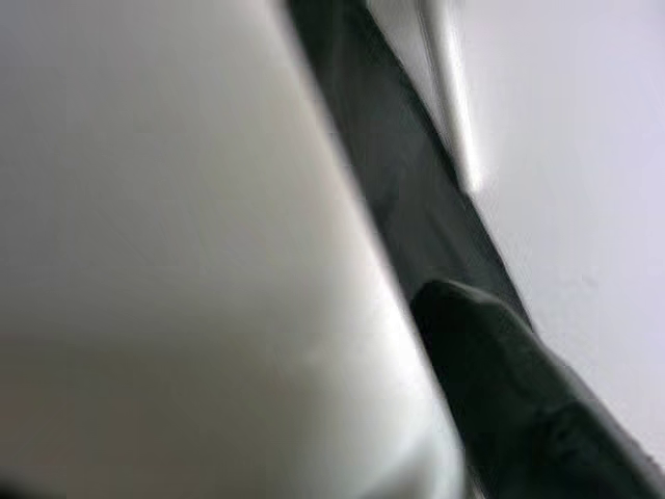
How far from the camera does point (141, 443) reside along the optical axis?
81 millimetres

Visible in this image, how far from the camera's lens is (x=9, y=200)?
0.11 metres

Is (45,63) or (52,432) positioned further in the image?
(45,63)

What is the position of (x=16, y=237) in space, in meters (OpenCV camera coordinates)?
(-0.079, -0.002, 0.104)

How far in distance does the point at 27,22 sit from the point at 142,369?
0.358ft

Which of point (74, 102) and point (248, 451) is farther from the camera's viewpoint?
point (74, 102)

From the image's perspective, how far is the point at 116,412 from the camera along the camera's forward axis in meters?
0.08

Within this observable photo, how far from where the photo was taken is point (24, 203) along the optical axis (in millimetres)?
107

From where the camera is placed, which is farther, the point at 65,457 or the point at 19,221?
the point at 19,221

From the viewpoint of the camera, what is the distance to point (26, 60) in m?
0.12

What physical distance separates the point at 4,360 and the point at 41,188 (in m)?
0.04

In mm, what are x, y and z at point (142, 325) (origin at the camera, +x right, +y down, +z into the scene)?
(-44, 18, 96)

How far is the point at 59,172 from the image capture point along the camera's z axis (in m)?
0.11

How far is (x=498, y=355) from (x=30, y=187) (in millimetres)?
118

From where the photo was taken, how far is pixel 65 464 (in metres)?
0.08

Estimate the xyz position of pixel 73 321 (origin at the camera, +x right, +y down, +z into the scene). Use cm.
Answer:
(-6.1, 1.8, 9.8)

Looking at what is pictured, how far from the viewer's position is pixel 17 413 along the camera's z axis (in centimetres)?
8.5

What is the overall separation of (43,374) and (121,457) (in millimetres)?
30

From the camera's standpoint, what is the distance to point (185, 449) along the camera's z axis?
83mm

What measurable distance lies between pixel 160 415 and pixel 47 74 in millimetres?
104
